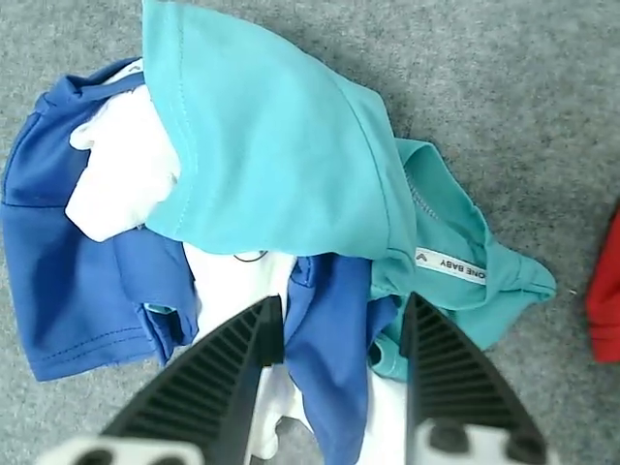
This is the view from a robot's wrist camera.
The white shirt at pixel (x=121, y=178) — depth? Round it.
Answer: Depth: 19 centimeters.
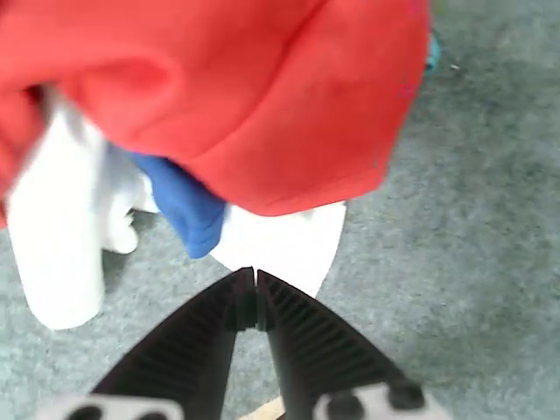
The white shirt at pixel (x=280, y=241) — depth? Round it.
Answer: Depth: 19 centimeters.
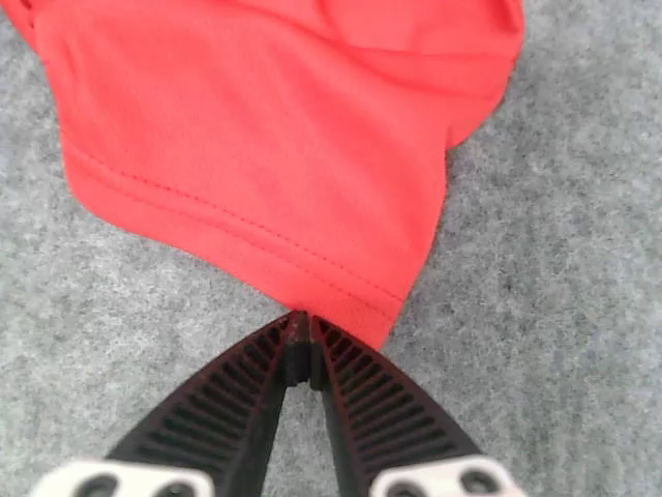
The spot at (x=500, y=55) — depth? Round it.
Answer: Depth: 14 centimeters.
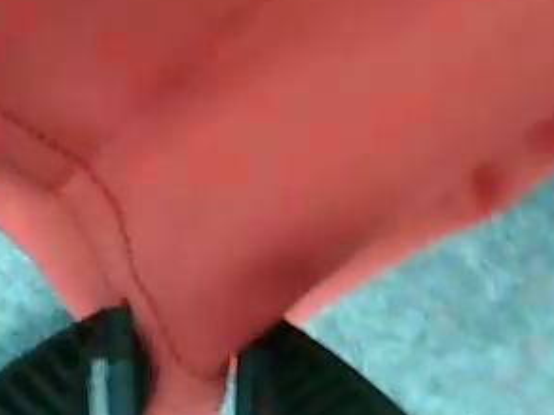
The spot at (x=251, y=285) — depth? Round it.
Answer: Depth: 13 centimeters.
